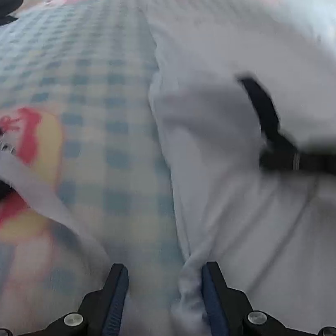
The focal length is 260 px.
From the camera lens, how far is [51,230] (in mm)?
103

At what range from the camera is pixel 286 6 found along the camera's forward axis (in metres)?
0.623

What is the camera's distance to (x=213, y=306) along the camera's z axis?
3.26 inches

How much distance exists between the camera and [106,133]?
0.157 meters

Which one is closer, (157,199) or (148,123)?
(157,199)

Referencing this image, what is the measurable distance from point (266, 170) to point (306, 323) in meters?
0.091

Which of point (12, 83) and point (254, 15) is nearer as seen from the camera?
point (12, 83)

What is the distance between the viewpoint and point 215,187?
13.4 centimetres

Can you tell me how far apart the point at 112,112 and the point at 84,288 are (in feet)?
0.386

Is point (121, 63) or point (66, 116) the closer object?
point (66, 116)

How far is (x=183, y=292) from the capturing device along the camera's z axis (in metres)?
0.098

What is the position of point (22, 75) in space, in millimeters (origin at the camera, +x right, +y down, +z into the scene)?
(-136, -94, 205)

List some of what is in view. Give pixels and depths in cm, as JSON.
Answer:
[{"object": "bed cover", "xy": [94, 68], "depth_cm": 21.1}]

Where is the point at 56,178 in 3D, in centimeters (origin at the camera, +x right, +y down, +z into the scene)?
(-6.0, 0.4, 12.8)

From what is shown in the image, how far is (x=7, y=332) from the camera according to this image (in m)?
0.057

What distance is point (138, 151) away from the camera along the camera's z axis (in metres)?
0.149

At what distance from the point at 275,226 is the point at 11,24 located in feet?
1.622

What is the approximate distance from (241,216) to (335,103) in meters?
0.209
